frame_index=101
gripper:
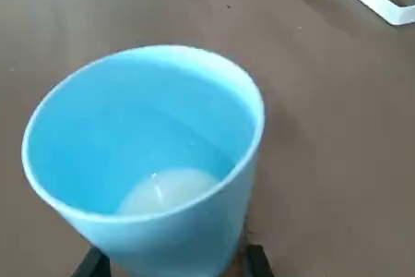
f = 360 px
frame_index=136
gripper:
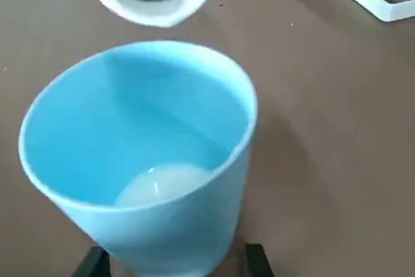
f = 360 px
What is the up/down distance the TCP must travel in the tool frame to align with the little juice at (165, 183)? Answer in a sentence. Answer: Jog 0.028 m up.
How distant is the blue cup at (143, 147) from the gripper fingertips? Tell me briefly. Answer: Roughly 0.051 m.
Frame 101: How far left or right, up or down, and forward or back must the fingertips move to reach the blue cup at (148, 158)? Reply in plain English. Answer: 0.015 m to the left, 0.041 m up and 0.015 m forward, relative to the hand.
